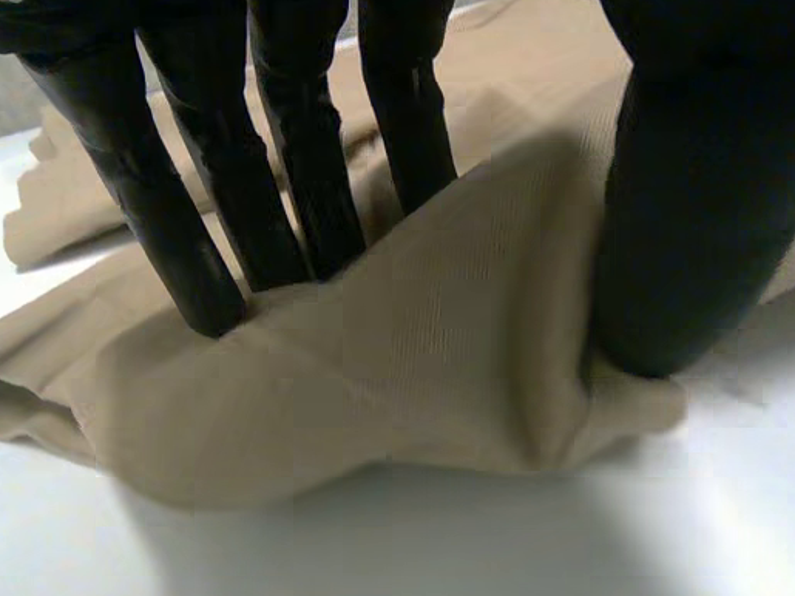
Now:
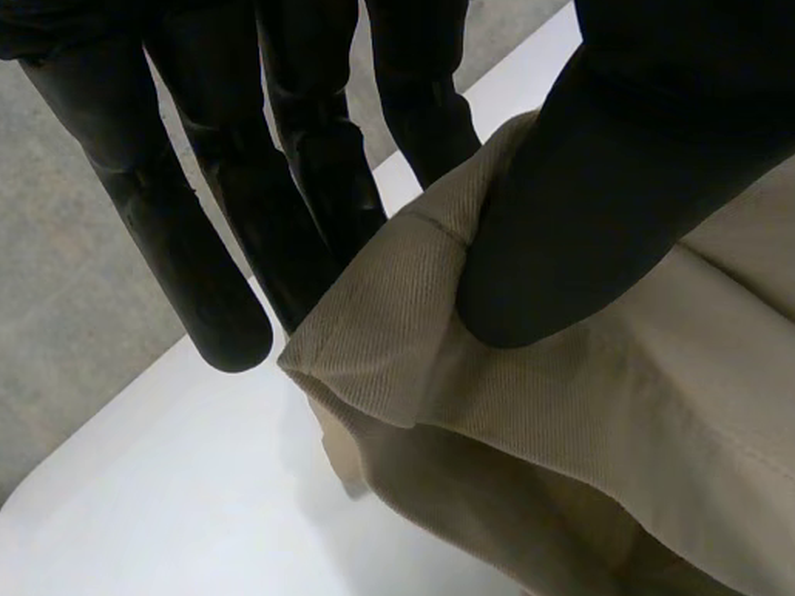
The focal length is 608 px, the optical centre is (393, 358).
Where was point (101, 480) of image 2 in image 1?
out of view
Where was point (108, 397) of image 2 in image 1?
out of view
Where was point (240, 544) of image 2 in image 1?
out of view
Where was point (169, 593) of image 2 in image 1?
out of view
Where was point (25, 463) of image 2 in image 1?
out of view
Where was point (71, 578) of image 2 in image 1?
out of view
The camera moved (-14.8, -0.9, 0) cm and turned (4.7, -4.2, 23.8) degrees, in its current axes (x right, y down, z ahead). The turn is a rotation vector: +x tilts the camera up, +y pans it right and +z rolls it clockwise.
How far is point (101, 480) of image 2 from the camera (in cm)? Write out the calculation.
Same point in image 1: out of view, so can't triangulate
Depth ≈ 51.9 cm
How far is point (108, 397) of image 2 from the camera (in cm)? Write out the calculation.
Same point in image 1: out of view, so can't triangulate
Depth ≈ 66.9 cm
